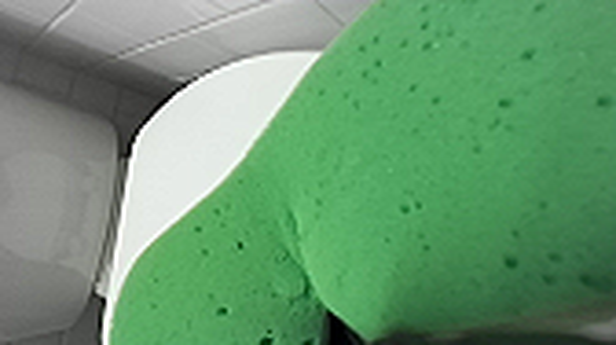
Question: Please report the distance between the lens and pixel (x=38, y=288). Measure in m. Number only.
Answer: 0.353

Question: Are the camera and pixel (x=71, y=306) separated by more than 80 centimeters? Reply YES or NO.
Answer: NO

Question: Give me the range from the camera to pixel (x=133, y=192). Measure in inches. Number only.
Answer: 15.6

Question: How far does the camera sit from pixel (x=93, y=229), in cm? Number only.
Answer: 38.5

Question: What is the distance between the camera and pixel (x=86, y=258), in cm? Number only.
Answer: 38.0

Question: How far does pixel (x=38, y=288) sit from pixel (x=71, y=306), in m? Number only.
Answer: 0.043

